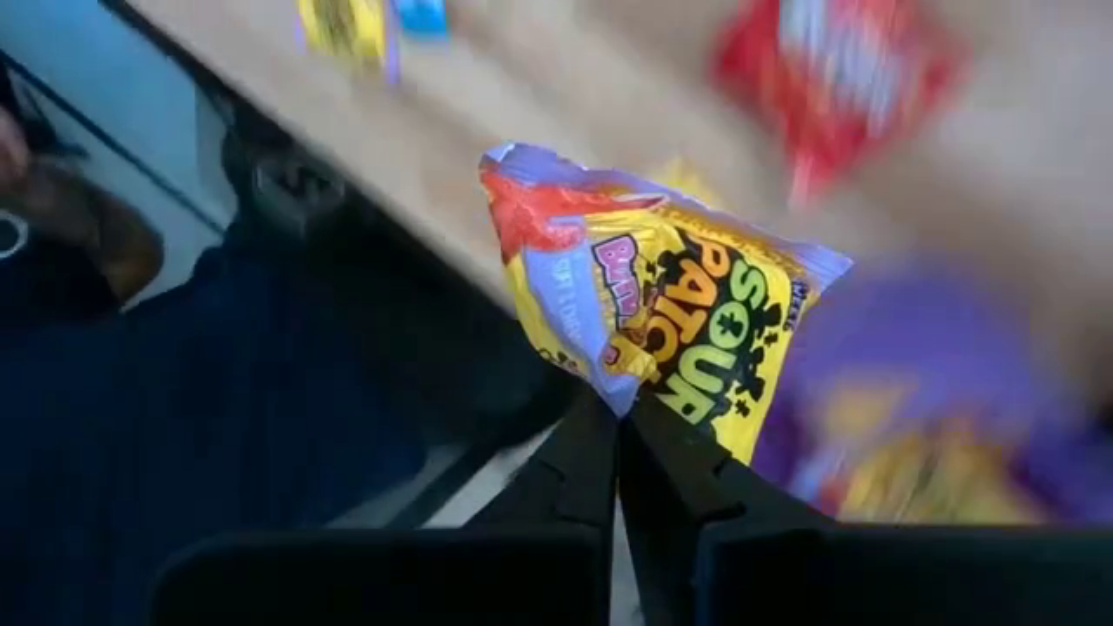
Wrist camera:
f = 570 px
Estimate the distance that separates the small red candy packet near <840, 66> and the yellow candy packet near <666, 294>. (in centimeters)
17.4 cm

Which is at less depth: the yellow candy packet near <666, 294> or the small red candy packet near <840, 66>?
the yellow candy packet

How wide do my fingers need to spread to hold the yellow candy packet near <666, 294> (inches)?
2.3 in

